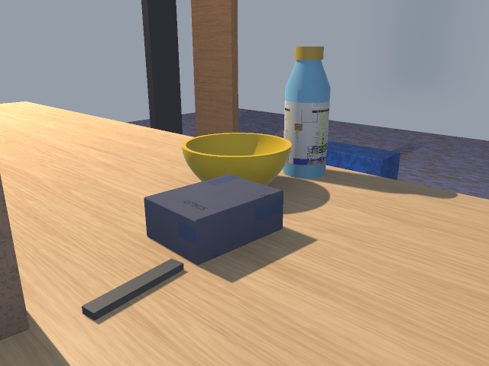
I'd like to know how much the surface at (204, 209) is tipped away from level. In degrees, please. 0
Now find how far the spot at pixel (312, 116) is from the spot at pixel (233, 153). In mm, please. 97
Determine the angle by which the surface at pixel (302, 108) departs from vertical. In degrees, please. 0
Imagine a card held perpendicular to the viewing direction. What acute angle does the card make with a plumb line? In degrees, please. 18
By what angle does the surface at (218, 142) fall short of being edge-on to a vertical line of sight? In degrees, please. 14
